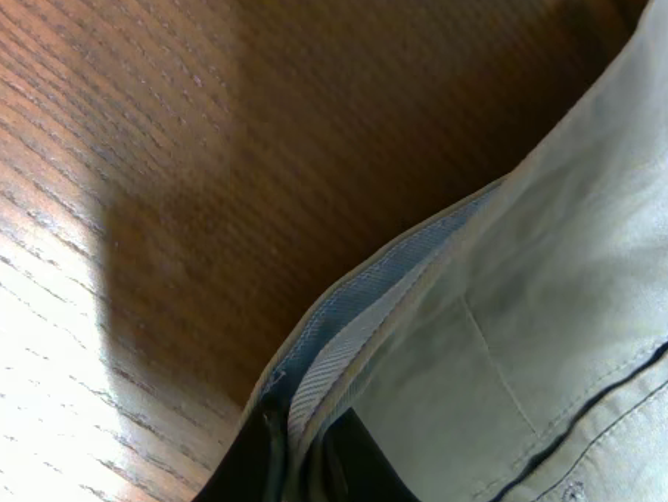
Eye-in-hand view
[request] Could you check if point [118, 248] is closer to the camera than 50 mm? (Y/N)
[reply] N
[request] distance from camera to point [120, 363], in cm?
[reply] Point [120, 363] appears at a camera distance of 11 cm.
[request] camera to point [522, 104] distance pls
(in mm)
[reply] From where the picture was taken, point [522, 104] is about 134 mm away.
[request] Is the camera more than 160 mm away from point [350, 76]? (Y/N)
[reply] N
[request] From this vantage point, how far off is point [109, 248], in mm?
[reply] Measured from the camera, point [109, 248] is 107 mm away.
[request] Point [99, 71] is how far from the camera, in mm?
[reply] Seen from the camera, point [99, 71] lies at a depth of 99 mm.
